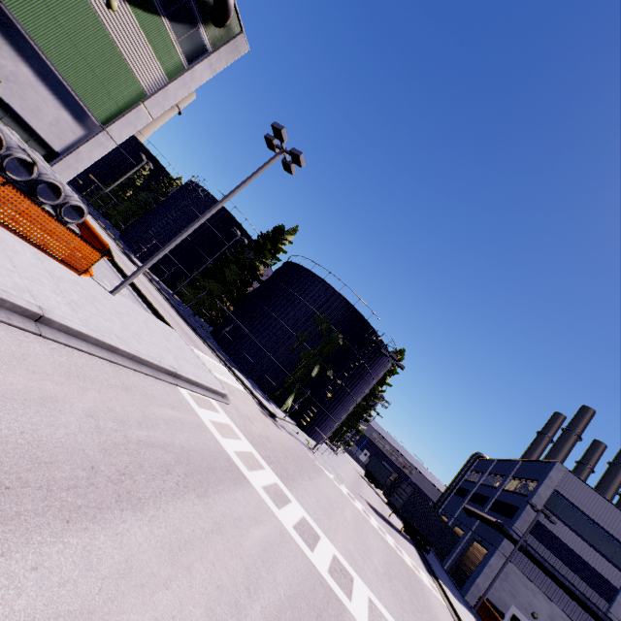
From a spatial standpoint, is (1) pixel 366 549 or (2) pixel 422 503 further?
(2) pixel 422 503

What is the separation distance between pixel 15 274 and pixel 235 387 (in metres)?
14.6

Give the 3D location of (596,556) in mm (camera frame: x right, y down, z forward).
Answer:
(24676, 21241, 26812)

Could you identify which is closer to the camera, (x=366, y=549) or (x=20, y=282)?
(x=20, y=282)

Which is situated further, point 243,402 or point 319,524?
point 243,402

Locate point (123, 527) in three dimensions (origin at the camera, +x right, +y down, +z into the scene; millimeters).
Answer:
(-2488, 2889, 4137)

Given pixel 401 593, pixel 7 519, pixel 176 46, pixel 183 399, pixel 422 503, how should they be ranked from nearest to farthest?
pixel 7 519 < pixel 183 399 < pixel 401 593 < pixel 176 46 < pixel 422 503

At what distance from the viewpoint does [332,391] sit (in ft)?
102

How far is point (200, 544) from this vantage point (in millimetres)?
5090

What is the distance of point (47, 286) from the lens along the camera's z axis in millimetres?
7801

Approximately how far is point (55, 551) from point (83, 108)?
19.6m

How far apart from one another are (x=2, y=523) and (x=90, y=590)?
3.61ft

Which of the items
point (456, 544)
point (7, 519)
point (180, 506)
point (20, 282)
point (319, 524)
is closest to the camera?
point (7, 519)

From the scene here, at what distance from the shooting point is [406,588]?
13.9 meters

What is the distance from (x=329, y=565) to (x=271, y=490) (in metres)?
2.58

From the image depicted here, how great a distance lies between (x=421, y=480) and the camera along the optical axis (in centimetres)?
7100

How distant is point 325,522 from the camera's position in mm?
11984

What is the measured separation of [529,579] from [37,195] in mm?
42728

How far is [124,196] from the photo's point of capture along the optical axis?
155ft

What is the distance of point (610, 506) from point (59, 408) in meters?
41.9

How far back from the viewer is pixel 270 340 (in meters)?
30.3

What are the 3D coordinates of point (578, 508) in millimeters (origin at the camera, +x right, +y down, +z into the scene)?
(24464, 18093, 28312)

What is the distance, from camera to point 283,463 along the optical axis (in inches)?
561
